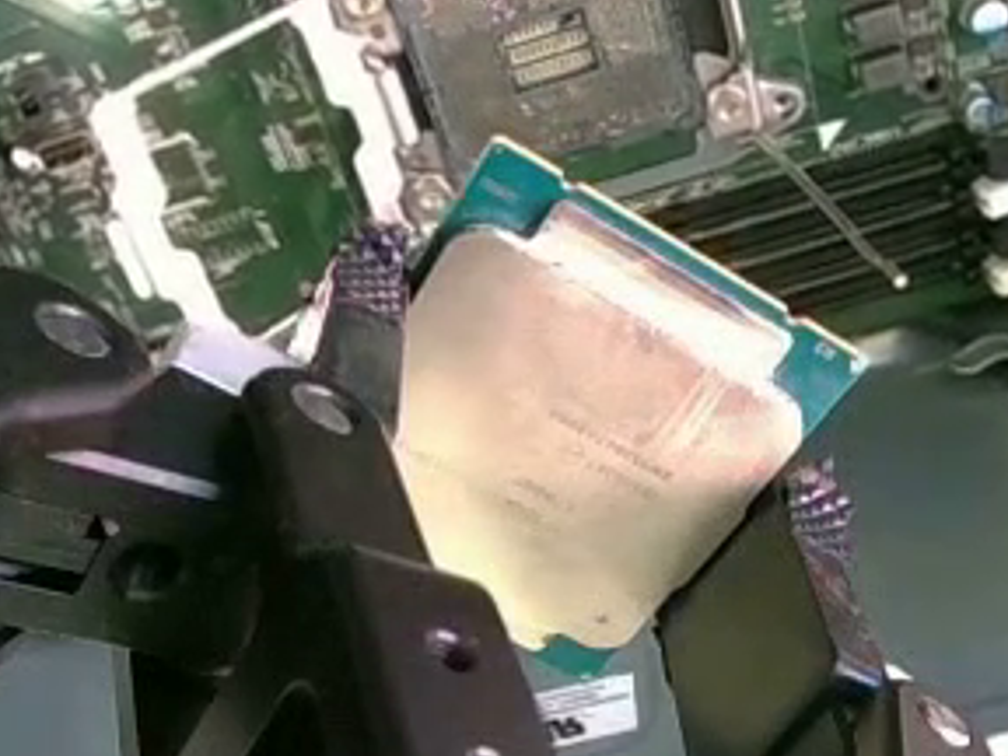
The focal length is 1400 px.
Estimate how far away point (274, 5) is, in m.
0.30
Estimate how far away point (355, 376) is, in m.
0.12
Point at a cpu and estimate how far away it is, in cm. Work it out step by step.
Pixel: (589, 435)
Endpoints: (403, 324), (736, 524)
Span in pixels = √((736 − 403)² + (524 − 324)²) = 388 px
Real span ≈ 4.2 cm
Depth = focal length × real span / span in pixels = 1400 × 4.2 / 388 = 15.2 cm
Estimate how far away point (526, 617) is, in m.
0.16
